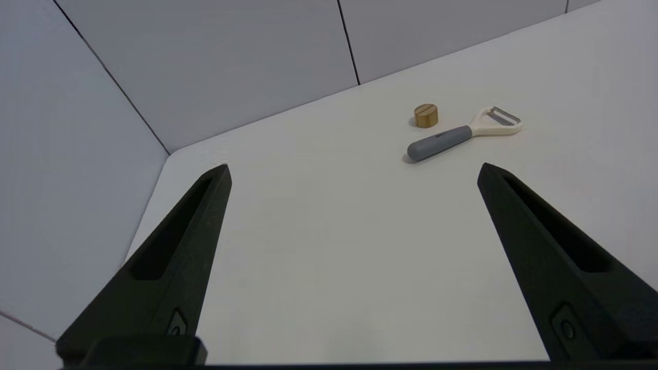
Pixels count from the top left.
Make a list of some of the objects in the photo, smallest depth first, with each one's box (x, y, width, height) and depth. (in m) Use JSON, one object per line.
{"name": "grey and white peeler", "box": [407, 106, 116, 55], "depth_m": 0.447}
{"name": "small wooden cylinder", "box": [414, 104, 25, 24], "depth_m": 0.463}

